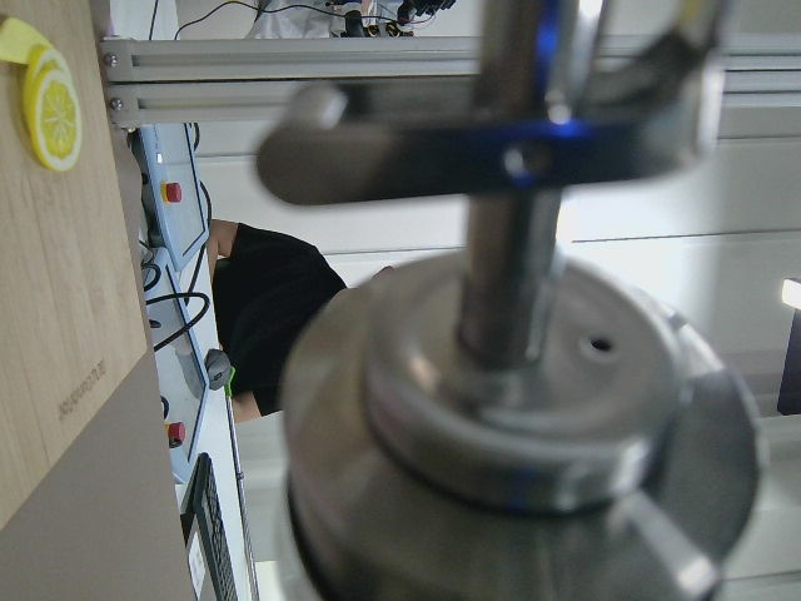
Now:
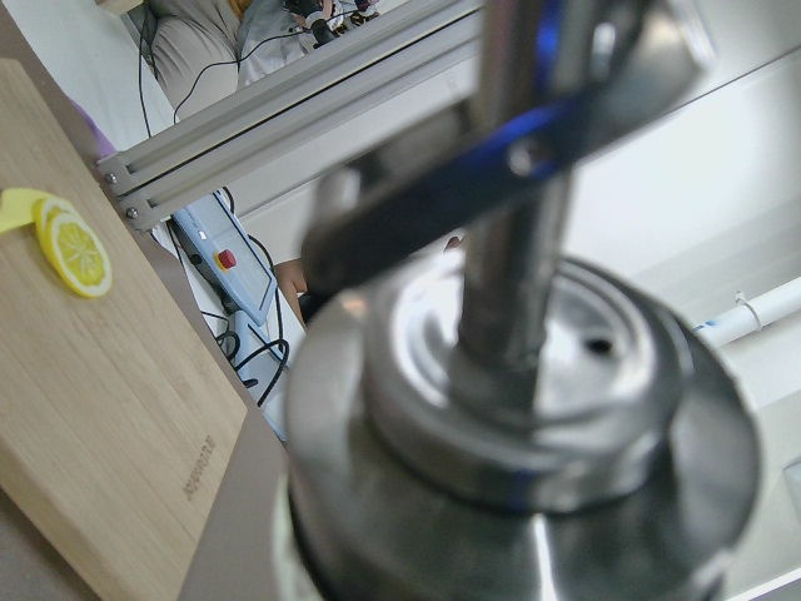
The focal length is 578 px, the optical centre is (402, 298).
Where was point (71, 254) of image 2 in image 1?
[50, 116]
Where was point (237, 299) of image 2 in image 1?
[165, 236]
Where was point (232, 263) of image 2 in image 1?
[176, 198]
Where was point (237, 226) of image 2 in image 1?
[193, 164]
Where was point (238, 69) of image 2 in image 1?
[256, 18]
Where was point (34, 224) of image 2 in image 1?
[26, 67]
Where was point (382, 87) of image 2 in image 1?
hidden
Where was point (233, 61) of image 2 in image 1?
[255, 8]
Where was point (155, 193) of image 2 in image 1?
[147, 96]
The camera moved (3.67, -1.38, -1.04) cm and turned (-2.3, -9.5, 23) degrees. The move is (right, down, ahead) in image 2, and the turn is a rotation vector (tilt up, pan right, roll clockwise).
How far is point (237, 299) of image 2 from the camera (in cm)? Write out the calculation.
Match in image 1: (165, 236)
Lens distortion: small
Corrected for the turn = (165, 236) rotated by (2.3, 9.5, -23) degrees = (259, 291)
Disparity in x = 259 - 237 = 22 px
Pixels from centre = 259 - 402 = -143 px
Depth = (focal length * move right - pixels from centre * move ahead) / disparity = (578 * 3.67 - (-143) * (-1.04)) / 22 = (2121.26 - 148.72) / 22 = 1972.54 / 22 = 89.7 cm
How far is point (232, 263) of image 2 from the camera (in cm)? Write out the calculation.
Match in image 1: (176, 198)
Lens distortion: small
Corrected for the turn = (176, 198) rotated by (2.3, 9.5, -23) degrees = (254, 254)
Disparity in x = 254 - 232 = 22 px
Pixels from centre = 254 - 402 = -148 px
Depth = (focal length * move right - pixels from centre * move ahead) / disparity = (578 * 3.67 - (-148) * (-1.04)) / 22 = (2121.26 - 153.92) / 22 = 1967.34 / 22 = 89.4 cm
